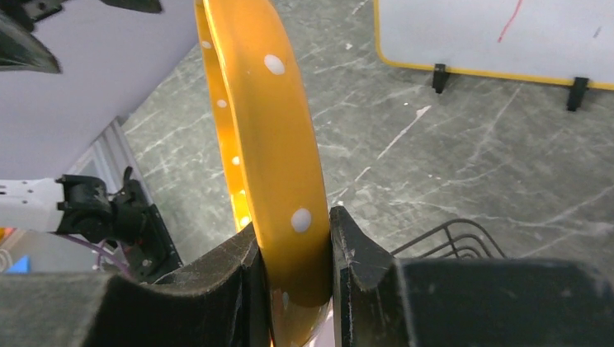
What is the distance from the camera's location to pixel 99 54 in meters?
0.711

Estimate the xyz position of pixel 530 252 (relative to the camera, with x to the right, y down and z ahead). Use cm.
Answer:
(23.2, 8.2, 36.2)

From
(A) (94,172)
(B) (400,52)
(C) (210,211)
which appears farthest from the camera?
(A) (94,172)

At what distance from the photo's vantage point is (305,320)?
11.9cm

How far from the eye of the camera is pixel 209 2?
4.18 inches

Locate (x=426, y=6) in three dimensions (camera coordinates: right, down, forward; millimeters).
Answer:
(144, -202, 420)

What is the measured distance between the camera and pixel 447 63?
17.40 inches

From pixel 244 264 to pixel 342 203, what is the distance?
403 millimetres

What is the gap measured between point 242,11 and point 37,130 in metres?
0.825

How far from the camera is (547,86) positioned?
40.6cm

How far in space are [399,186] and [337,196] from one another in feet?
0.281

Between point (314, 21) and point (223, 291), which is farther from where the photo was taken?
point (314, 21)

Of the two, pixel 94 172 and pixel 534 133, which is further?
pixel 94 172

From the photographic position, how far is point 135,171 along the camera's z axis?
0.718m

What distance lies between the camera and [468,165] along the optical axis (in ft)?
1.378

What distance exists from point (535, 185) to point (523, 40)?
0.521ft

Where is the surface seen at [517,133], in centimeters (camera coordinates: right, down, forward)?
(24.5, -4.6, 40.6)

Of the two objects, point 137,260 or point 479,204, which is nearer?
point 479,204

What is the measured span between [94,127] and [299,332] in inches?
33.06

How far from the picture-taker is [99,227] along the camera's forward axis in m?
0.558

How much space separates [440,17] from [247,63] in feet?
1.291

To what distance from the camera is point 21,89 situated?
2.222ft

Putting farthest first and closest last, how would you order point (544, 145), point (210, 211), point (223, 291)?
1. point (210, 211)
2. point (544, 145)
3. point (223, 291)
